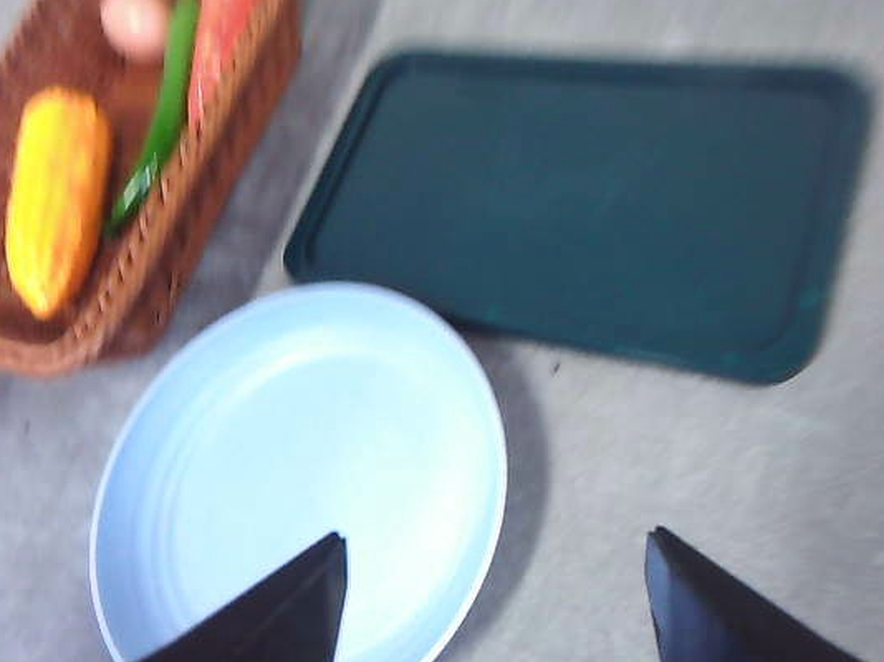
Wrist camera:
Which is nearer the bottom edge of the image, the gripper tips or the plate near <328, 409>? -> The gripper tips are nearer the bottom of the image than the plate near <328, 409>.
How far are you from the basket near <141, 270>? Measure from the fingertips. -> roughly 29.7 centimetres
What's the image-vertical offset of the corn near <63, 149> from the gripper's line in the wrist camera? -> Approximately 3.8 centimetres up.
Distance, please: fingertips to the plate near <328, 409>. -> It measures 25.3 centimetres.
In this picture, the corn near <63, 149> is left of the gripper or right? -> My answer: left.
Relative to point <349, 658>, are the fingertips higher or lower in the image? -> In the image, the fingertips appear higher than point <349, 658>.
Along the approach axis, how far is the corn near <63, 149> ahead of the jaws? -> 32.7 centimetres.
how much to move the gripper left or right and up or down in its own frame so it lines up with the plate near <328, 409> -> Move the gripper 8.1 centimetres left and 7.5 centimetres down.
